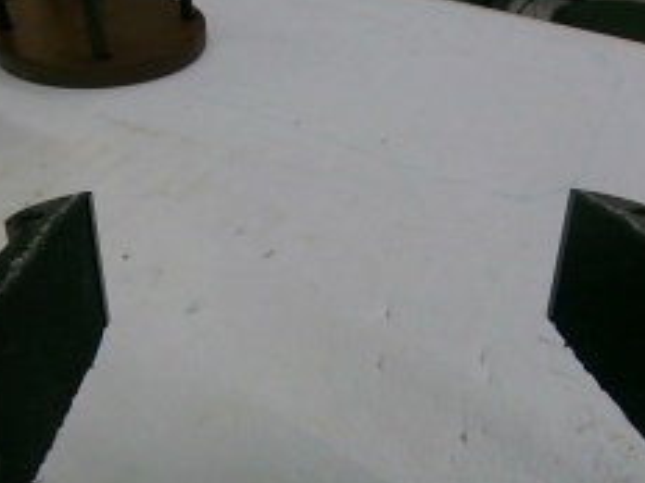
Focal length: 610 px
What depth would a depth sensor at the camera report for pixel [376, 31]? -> The camera is 0.349m from pixel [376, 31].
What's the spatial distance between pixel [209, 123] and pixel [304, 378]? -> roughly 0.137m
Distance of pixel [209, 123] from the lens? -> Maybe 0.253m.
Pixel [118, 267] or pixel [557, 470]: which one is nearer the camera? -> Pixel [557, 470] is closer.
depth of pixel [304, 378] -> The camera is 0.154m from pixel [304, 378].
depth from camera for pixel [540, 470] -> The depth is 0.141m.
